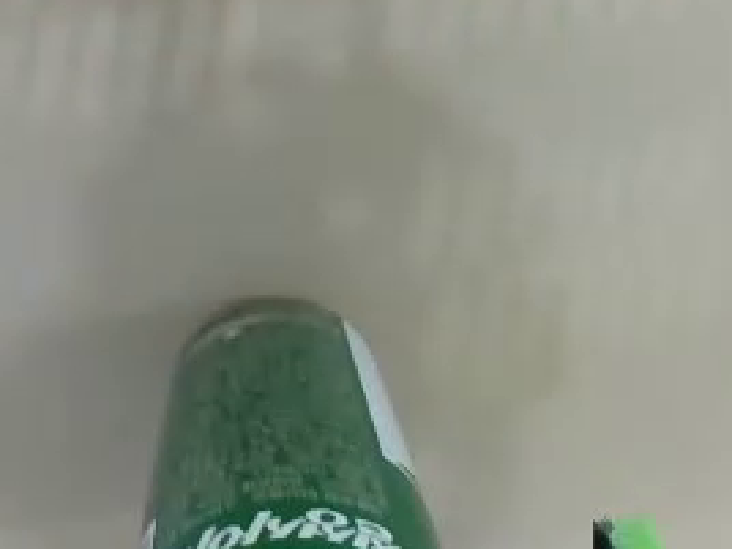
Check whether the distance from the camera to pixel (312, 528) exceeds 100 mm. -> Yes
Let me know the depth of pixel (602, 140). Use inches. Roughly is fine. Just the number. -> 10
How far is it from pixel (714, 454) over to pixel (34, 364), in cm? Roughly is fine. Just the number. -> 19
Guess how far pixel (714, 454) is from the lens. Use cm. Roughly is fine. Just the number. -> 28
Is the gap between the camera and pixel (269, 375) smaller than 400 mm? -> Yes
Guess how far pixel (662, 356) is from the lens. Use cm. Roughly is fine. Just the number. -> 27
